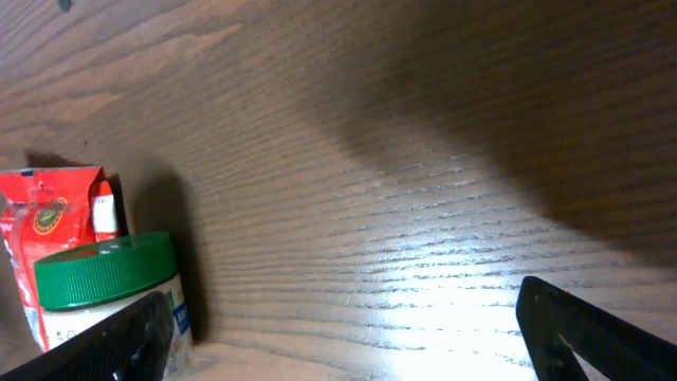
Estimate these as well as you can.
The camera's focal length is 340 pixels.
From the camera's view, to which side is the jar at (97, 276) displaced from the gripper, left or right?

left

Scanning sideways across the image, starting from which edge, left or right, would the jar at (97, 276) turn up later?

right

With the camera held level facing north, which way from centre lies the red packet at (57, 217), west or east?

west

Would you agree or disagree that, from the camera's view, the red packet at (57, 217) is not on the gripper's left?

disagree

